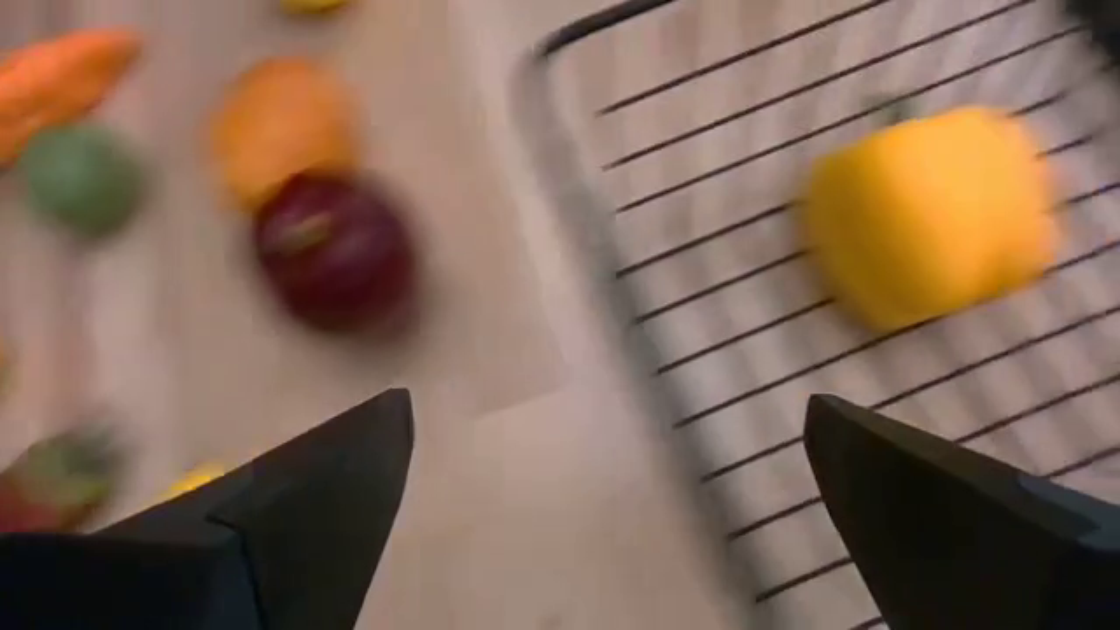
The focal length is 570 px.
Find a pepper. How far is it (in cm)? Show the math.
Position in the image: (928, 210)
Endpoints: (895, 124), (964, 308)
Size in pixels = sqrt((964 - 895)^2 + (308 - 124)^2) = 197 px
Real size ≈ 7.4 cm
Distance from the camera = focal length * real size / size in pixels = 570 * 7.4 / 197 = 21.4 cm
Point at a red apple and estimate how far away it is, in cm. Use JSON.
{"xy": [335, 254], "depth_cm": 20.7}
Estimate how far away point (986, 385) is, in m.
0.244
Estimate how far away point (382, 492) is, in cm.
9.1
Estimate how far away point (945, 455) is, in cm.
8.0
